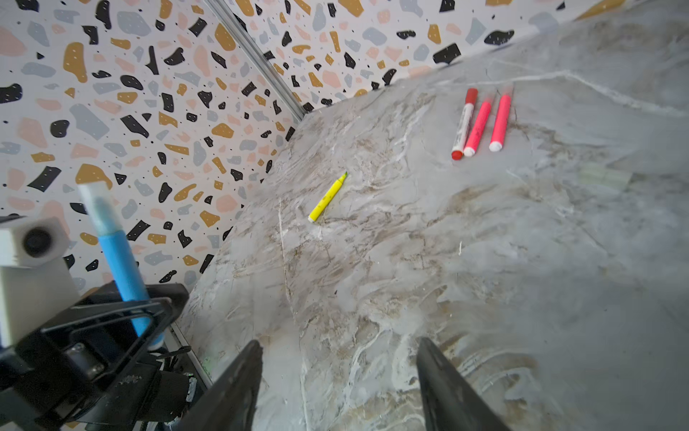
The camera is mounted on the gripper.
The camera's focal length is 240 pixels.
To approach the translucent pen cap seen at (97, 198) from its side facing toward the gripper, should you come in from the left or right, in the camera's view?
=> Right
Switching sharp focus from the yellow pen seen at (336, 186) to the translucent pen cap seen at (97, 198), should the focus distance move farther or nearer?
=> Nearer
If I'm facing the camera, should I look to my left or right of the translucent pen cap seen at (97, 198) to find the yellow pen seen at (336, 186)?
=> Left
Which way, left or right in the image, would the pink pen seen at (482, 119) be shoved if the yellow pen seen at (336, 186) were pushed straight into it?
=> Right
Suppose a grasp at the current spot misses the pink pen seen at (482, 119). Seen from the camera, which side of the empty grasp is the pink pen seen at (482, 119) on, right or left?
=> Right
